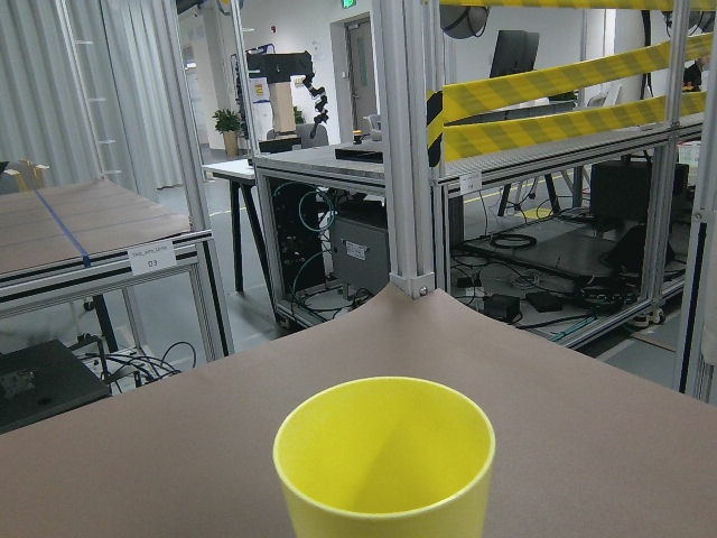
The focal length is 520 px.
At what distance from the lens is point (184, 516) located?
284 millimetres

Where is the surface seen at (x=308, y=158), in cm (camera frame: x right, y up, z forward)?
(-20.2, 45.6, 210.8)

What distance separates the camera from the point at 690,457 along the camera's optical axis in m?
0.291

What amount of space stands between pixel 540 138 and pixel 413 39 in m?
1.309

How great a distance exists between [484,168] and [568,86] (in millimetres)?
479

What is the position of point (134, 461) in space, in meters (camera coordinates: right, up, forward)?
(-0.143, -0.122, 0.332)

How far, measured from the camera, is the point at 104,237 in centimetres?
106.2

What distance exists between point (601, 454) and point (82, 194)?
5.804ft

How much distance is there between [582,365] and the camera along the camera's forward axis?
1.289 ft

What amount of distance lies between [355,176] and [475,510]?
61.52 inches

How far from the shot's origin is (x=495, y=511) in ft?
0.880

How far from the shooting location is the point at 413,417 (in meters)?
0.224

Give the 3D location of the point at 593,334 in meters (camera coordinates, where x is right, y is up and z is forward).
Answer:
(0.924, -0.250, 2.047)

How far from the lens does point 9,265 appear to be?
914 mm

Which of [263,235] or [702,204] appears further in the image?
[263,235]

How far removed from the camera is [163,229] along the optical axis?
1081 mm

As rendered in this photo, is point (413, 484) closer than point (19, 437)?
Yes

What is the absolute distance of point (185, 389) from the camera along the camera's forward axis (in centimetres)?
40.8

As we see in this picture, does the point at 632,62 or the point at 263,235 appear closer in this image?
the point at 632,62

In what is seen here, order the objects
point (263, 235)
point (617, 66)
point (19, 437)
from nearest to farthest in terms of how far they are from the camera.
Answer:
point (19, 437)
point (617, 66)
point (263, 235)

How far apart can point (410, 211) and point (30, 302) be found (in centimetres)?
72.5

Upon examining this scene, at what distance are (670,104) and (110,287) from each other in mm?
2047

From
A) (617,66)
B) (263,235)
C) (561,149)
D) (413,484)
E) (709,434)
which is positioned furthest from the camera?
(263,235)
